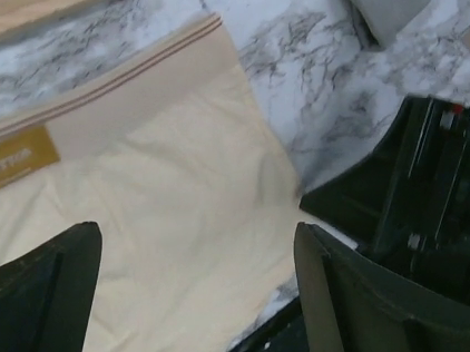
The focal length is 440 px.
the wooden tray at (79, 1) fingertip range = 13.2 cm
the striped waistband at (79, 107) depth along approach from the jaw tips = 12.0 cm
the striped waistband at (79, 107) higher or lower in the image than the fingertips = higher
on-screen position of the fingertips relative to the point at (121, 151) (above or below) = below
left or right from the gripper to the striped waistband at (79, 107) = left
